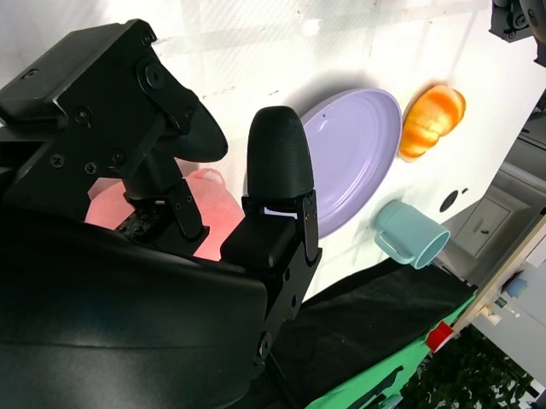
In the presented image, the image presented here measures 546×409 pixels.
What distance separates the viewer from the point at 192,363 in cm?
7.0

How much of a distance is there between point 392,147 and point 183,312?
0.410 m

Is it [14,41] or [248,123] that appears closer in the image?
[14,41]

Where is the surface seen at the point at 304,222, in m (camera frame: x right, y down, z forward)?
(0.011, 0.006, 0.126)

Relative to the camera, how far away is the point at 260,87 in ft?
0.929

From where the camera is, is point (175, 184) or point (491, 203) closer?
point (175, 184)

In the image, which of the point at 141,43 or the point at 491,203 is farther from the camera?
the point at 491,203

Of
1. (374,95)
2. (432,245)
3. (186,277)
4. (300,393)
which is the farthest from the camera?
(300,393)

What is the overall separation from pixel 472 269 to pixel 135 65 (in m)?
2.318

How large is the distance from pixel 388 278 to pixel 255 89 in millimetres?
944

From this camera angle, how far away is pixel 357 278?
1.056 m

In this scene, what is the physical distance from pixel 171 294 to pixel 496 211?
2.130 meters

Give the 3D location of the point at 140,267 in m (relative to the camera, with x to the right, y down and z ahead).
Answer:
(-0.026, 0.012, 0.064)

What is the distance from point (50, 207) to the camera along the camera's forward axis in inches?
2.59

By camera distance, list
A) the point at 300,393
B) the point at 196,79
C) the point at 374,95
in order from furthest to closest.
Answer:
the point at 300,393
the point at 374,95
the point at 196,79

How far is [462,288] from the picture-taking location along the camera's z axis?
1112mm

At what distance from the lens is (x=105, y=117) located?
0.075 meters

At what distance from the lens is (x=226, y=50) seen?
0.246 metres

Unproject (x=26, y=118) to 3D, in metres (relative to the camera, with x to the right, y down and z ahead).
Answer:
(-0.055, -0.019, 0.073)

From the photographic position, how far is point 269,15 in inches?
9.79

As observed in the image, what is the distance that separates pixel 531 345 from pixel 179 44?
9.257 ft

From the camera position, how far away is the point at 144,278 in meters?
0.064

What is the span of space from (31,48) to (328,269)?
506 millimetres
